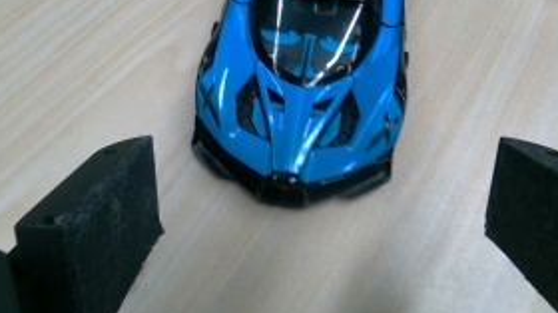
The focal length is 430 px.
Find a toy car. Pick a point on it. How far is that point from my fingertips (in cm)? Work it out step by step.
Where the fingertips would meet: at (321, 160), depth ≈ 11.4 cm
Toy car: at (301, 76), depth ≈ 13.9 cm
Forward = object depth - fingertip depth = 13.9 - 11.4 = 2.5 cm
Right of the fingertips ≈ -0.4 cm
Down from the fingertips ≈ -2.5 cm
Distance = √(forward² + right² + down²) = √(2.5² + (-0.4)² + (-2.5)²) = 3.6 cm
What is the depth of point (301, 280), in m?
0.130
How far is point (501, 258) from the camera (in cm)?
13.5
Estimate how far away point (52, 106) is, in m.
0.156
